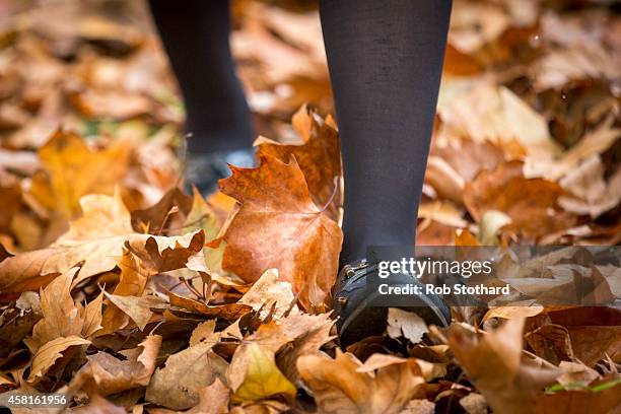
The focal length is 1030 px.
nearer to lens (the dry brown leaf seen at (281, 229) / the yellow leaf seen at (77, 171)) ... The dry brown leaf
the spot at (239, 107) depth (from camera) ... 1.266m
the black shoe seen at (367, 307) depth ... 0.763m
